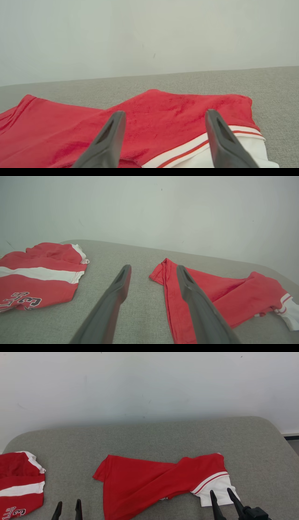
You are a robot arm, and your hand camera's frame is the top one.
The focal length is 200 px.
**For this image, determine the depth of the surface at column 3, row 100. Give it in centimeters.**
49.3 centimeters

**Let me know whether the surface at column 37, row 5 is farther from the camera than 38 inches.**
no

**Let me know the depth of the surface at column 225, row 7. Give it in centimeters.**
60.4 centimeters

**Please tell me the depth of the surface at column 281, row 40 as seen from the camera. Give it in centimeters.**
60.1 centimeters

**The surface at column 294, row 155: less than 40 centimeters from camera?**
yes

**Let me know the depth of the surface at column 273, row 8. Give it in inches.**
22.7 inches

